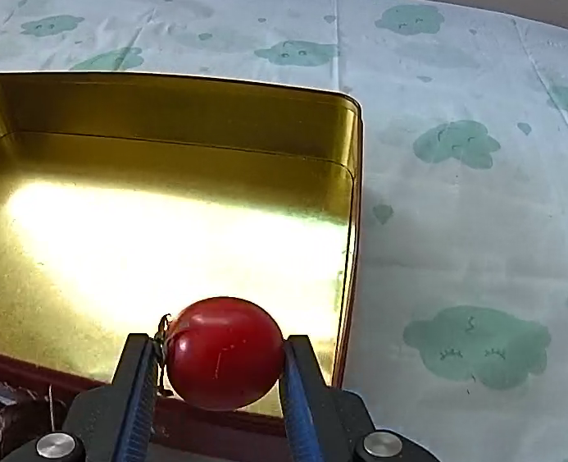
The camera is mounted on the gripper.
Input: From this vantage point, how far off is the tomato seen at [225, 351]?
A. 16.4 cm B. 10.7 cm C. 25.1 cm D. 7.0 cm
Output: B
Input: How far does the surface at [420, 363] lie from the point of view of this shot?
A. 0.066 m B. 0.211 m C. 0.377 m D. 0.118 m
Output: B
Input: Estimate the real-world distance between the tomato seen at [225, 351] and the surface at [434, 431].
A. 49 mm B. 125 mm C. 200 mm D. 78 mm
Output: B
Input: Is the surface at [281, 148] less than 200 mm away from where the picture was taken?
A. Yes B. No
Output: B
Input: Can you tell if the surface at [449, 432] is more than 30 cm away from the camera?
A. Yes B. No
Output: B
